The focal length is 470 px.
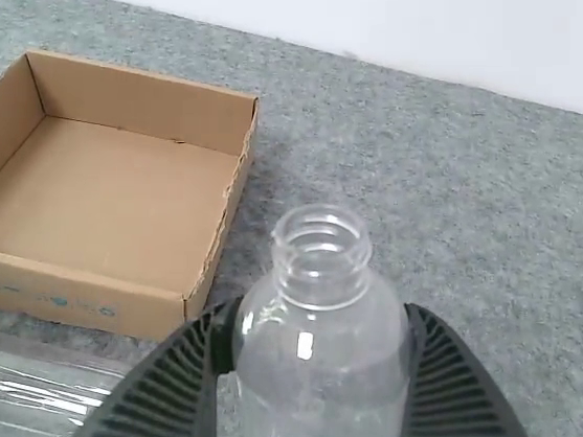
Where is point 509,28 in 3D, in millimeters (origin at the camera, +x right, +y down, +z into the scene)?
(221, -193, 471)

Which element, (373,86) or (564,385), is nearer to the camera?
(564,385)

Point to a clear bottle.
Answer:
(321, 250)

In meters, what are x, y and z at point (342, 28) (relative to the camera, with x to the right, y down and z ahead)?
(0.057, -0.209, 0.519)

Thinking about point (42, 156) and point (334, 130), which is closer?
point (42, 156)

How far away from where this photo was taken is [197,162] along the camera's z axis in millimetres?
396

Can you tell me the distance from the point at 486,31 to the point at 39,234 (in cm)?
45.1

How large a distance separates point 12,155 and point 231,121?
0.173 meters

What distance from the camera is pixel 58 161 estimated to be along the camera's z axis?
1.250ft

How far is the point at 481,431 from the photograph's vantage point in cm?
8.0

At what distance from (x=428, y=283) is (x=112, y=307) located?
0.741ft

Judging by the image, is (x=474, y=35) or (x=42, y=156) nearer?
(x=42, y=156)

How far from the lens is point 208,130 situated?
0.393m

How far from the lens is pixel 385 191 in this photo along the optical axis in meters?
0.411

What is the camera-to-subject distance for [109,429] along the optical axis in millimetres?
82

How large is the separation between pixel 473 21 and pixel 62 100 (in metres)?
0.395

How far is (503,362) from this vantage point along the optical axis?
33.1 centimetres

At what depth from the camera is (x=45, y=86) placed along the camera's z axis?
0.384 meters
